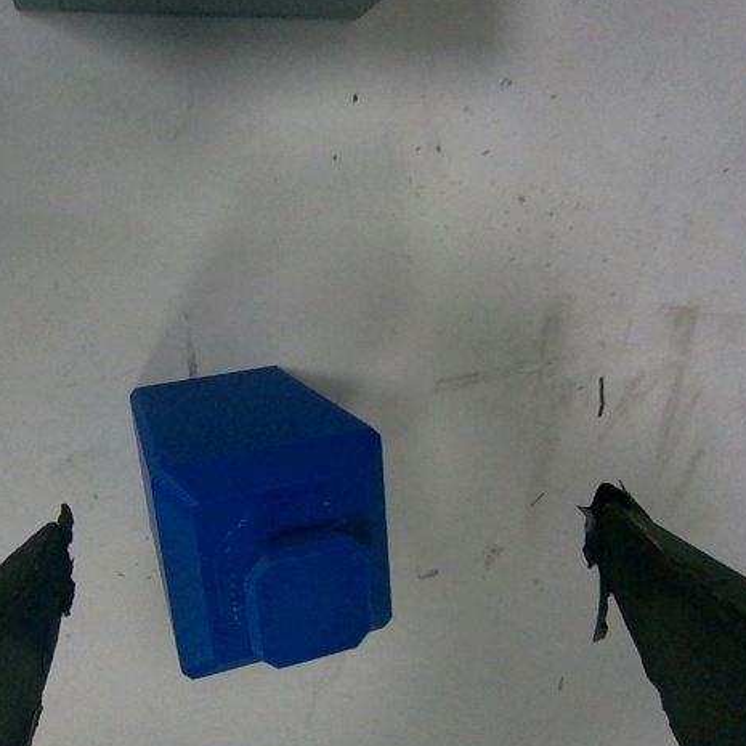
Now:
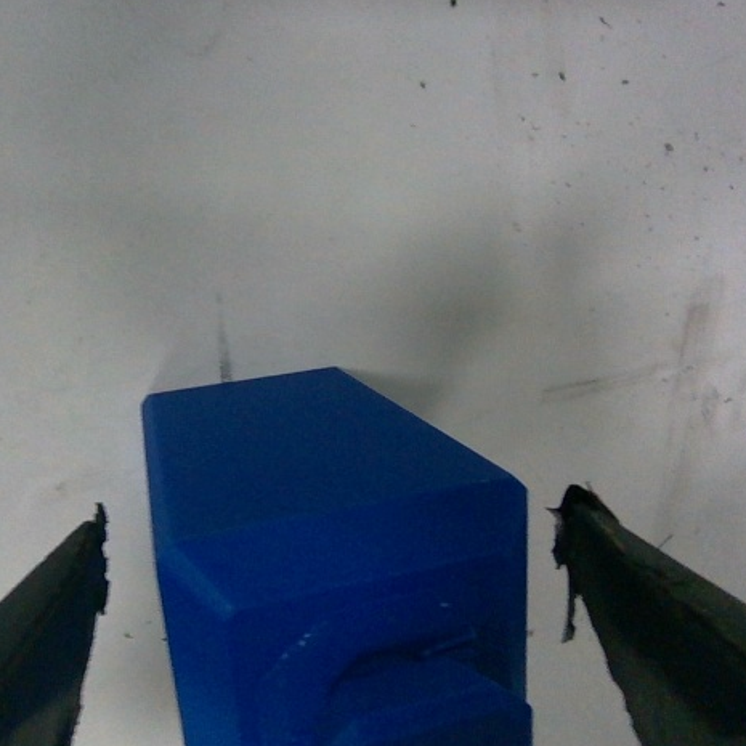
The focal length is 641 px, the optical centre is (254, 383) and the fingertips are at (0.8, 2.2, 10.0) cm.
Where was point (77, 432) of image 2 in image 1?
[82, 417]
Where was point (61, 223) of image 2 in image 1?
[72, 260]
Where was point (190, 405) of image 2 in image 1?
[165, 394]
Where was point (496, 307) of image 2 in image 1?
[397, 319]
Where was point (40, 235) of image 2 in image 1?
[57, 267]
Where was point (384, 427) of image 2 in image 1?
[302, 407]
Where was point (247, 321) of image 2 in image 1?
[209, 332]
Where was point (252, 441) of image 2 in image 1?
[212, 418]
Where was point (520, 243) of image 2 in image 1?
[413, 270]
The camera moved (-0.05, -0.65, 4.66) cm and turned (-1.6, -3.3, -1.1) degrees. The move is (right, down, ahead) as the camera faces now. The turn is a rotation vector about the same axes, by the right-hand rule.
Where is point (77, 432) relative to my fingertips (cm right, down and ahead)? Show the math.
Same point in image 1: (82, 417)
Lens distortion: small
With the camera's turn undone = (82, 417) rotated by (1.6, 3.3, 1.1) degrees = (121, 396)
Disparity in x = 121 - 77 = 44 px
Pixels from centre = 121 - 254 = -133 px
Depth = (focal length * move right - pixels from centre * move ahead) / disparity = (641 * (-0.05) - (-133) * 4.66) / 44 = (-32.05 - (-619.78)) / 44 = 587.73 / 44 = 13.4 cm
Right of the camera = (x - centre x) * depth / focal length = (77 - 254) * 13.4 / 641 = -3.7 cm
Down from the camera = (y - centre y) * depth / focal length = (432 - 383) * 13.4 / 641 = 1.0 cm
From the fingertips = (right, down, depth) - fingertips = (-3.7, 1.0, 13.4) - (0.8, 2.2, 10.0) = (-4.5, -1.2, 3.4) cm
Would closing now pinch that exact spot? no
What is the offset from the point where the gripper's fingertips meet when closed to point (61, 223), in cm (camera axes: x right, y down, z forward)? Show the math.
Same point in image 1: (72, 260)
Lens distortion: small
With the camera's turn undone = (72, 260) rotated by (1.6, 3.3, 1.1) degrees = (113, 240)
Disparity in x = 113 - 61 = 52 px
Pixels from centre = 113 - 254 = -141 px
Depth = (focal length * move right - pixels from centre * move ahead) / disparity = (641 * (-0.05) - (-141) * 4.66) / 52 = (-32.05 - (-657.06)) / 52 = 625.01 / 52 = 12.0 cm
Right of the camera = (x - centre x) * depth / focal length = (61 - 254) * 12.0 / 641 = -3.6 cm
Down from the camera = (y - centre y) * depth / focal length = (223 - 383) * 12.0 / 641 = -3.0 cm
From the fingertips = (right, down, depth) - fingertips = (-3.6, -3.0, 12.0) - (0.8, 2.2, 10.0) = (-4.4, -5.2, 2.0) cm
Would closing now pinch that exact spot? no
